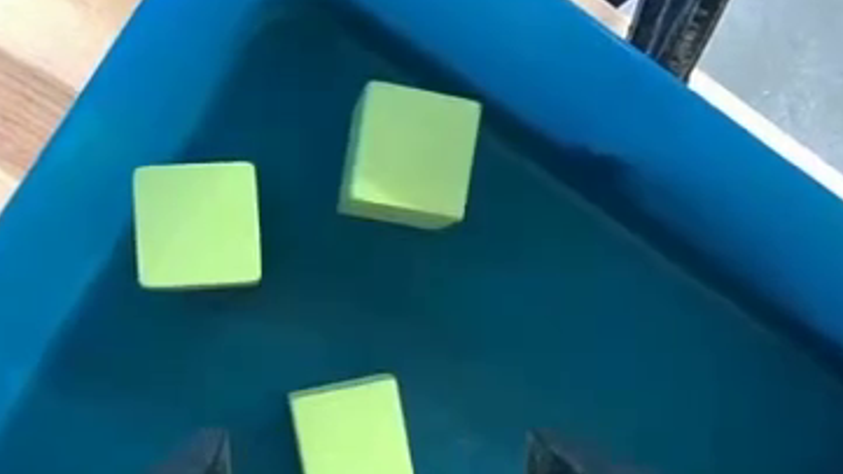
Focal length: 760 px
Left/right direction to push the yellow-green block at <349, 414> to the small yellow-green cube at <197, 241>: left.
The way the yellow-green block at <349, 414> must go, vertically in the frame, to land at the small yellow-green cube at <197, 241> is up.
